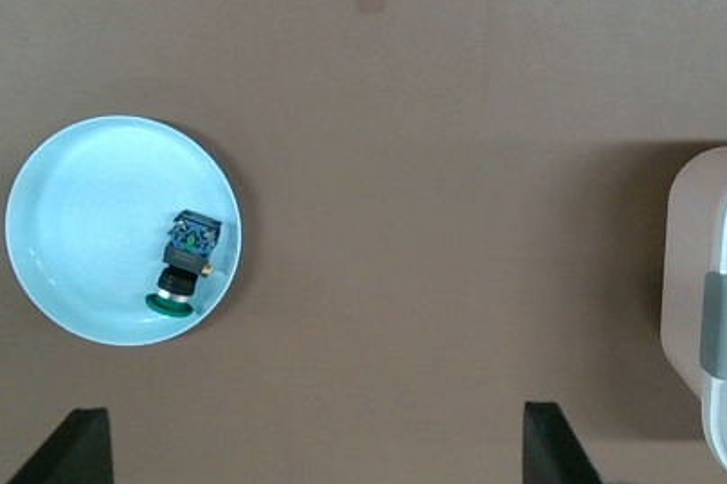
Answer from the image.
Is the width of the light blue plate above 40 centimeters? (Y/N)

N

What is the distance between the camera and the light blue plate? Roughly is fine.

Approx. 56 centimeters

